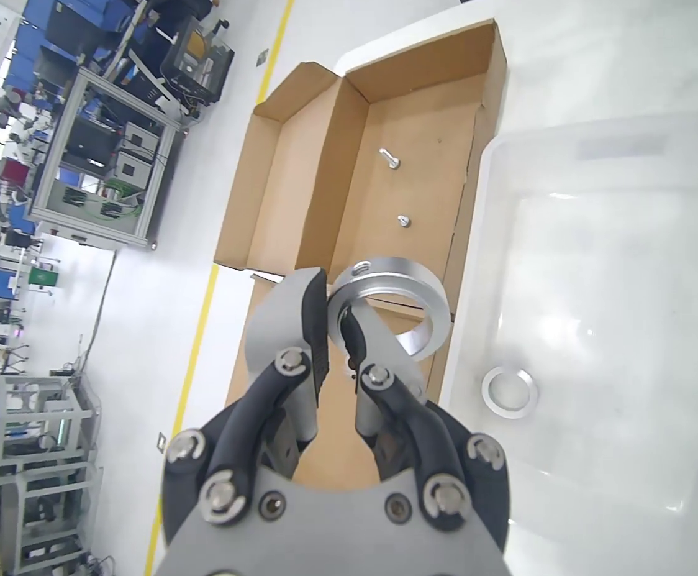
How far back from the lens is pixel column 95, row 161?
267 centimetres, roughly.
Work out how far pixel column 153, row 425 is from the camera's viewpoint.
Its depth is about 214 centimetres.
If you measured from the camera, how much farther would pixel column 81, row 488 be than pixel column 231, row 423?
Something like 247 centimetres.
Pixel column 84, row 237 is how far from the camera?
Roughly 245 centimetres.
Work out how far pixel column 289, row 110 is from the camera's viewpoint.
55 centimetres.
What distance is pixel column 503, row 488 from the camera at?
Close to 7 centimetres.
Please determine how far apart pixel column 289, row 110 and pixel column 81, row 488 are.
I get 394 centimetres.
Pixel column 84, row 237 to pixel column 503, row 488, how far?
My estimate is 341 centimetres.
